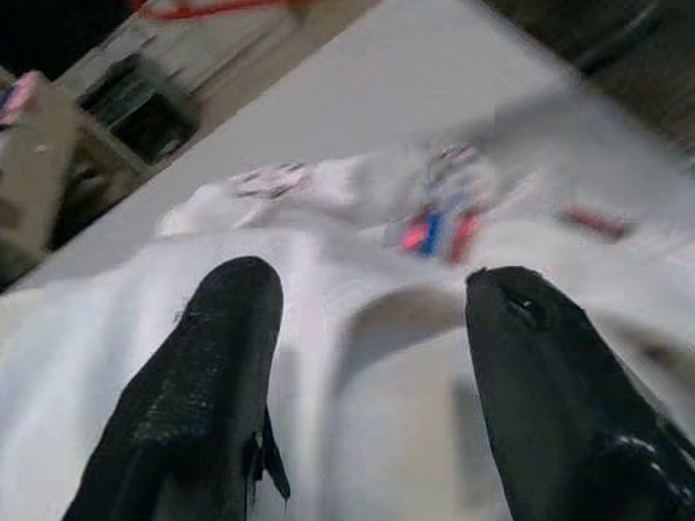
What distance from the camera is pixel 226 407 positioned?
6.4 centimetres

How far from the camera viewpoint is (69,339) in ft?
0.508

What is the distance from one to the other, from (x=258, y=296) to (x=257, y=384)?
0.015 meters

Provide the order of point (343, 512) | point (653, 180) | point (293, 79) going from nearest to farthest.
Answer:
1. point (343, 512)
2. point (653, 180)
3. point (293, 79)

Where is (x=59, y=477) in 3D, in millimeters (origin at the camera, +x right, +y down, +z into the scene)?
(-72, 54, 135)

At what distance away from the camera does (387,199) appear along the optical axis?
0.738ft

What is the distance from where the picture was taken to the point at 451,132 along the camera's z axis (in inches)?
12.83

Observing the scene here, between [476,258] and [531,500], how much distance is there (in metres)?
0.118

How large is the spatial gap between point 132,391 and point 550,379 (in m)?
0.052

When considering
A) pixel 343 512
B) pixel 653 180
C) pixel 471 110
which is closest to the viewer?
pixel 343 512

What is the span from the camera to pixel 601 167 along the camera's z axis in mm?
250

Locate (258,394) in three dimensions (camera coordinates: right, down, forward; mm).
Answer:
(-13, 19, 77)

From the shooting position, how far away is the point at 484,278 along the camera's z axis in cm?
9.5

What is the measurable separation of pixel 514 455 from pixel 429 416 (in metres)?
0.053

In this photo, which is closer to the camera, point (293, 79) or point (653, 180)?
point (653, 180)

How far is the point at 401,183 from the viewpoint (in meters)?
0.229

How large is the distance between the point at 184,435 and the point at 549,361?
1.80 inches

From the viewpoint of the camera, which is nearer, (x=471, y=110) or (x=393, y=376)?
(x=393, y=376)

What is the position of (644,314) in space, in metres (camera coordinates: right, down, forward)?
(0.079, 0.014, 0.149)

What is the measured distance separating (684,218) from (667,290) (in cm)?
6.2

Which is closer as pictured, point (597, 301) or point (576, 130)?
point (597, 301)

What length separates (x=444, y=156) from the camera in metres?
0.247

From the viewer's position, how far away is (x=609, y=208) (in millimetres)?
225
